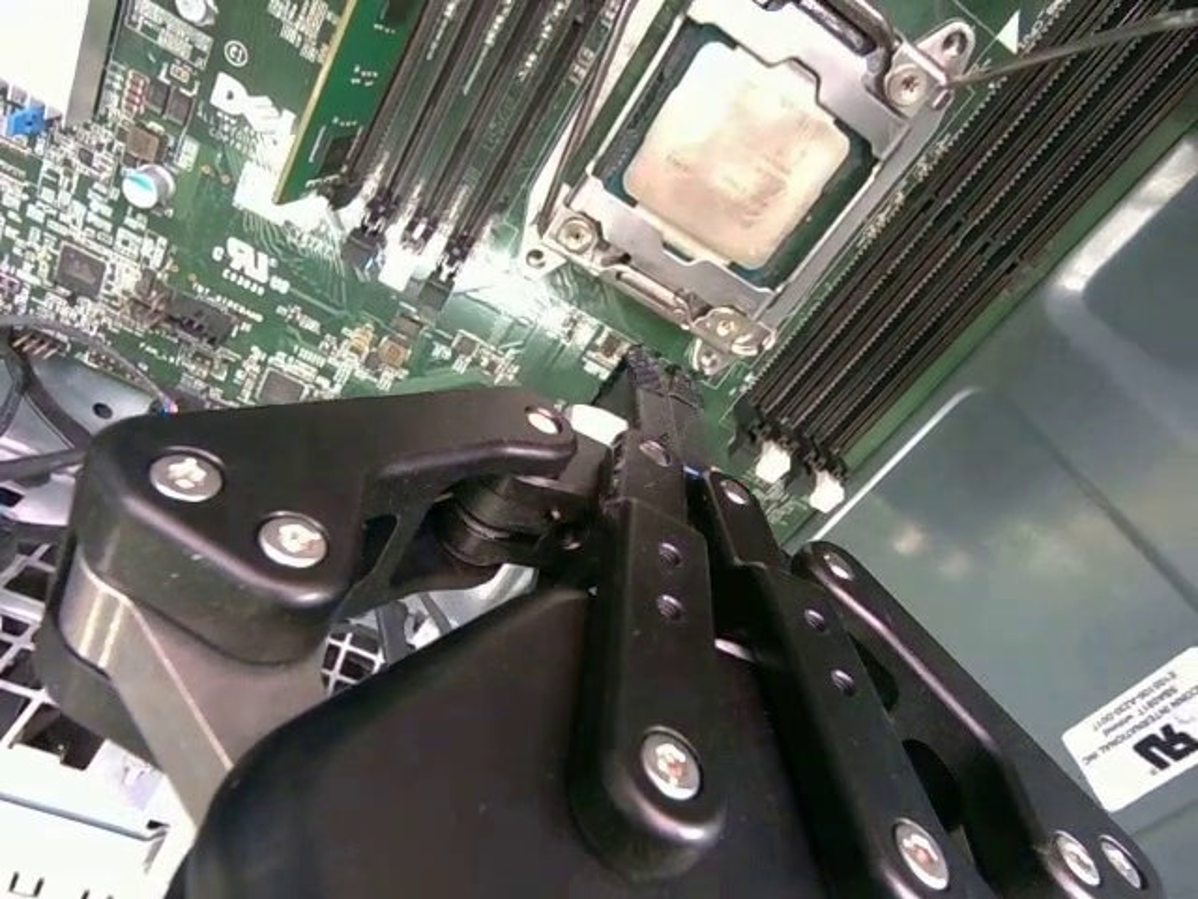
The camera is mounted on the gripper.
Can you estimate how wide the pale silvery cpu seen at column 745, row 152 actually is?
4.3 cm.
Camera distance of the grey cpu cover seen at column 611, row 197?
17.9 cm.
